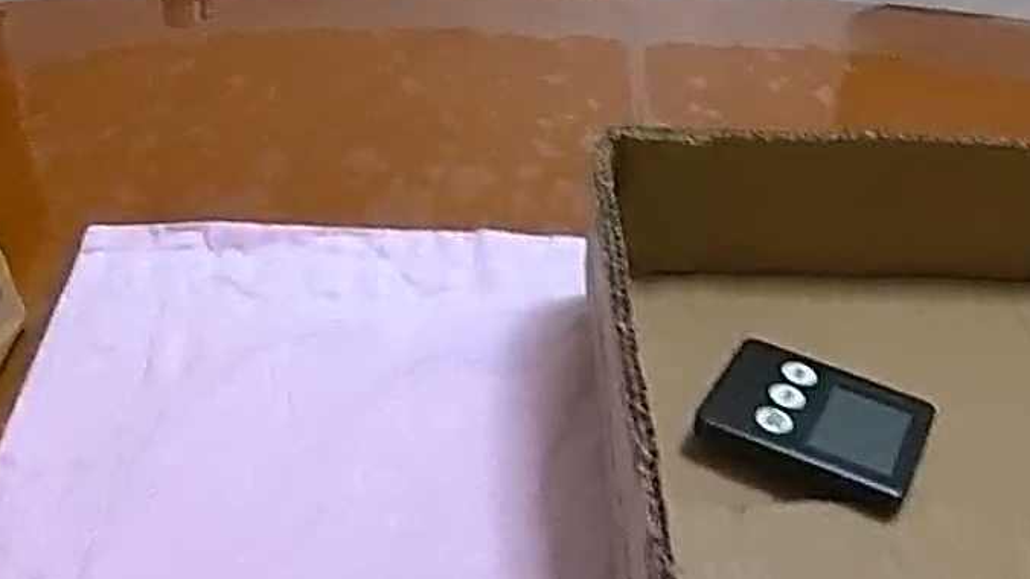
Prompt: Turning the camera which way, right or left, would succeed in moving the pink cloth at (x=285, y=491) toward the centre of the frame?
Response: left

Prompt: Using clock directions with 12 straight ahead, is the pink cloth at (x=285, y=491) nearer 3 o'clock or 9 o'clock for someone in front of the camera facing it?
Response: 3 o'clock

